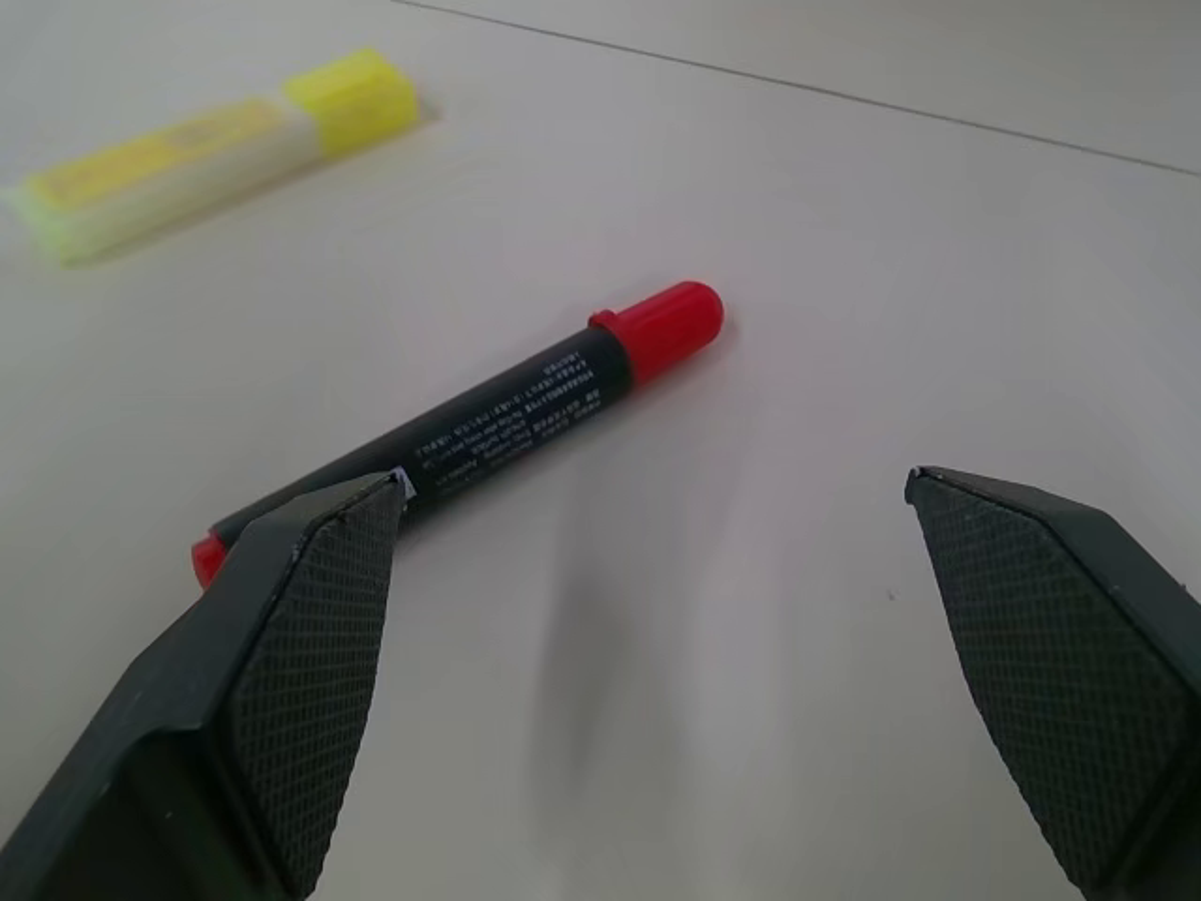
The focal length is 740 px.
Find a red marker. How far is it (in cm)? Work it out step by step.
Position in the image: (511, 413)
Edges: (440, 405), (480, 478)
Apparent span = √((480 - 440)² + (478 - 405)²) = 83 px
Real span ≈ 1.7 cm
Distance = focal length · real span / apparent span = 740 · 1.7 / 83 = 15.2 cm
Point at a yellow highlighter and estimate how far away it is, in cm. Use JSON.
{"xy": [98, 201], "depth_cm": 18.8}
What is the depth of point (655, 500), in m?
0.157
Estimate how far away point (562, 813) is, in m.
0.119
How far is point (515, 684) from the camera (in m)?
0.131
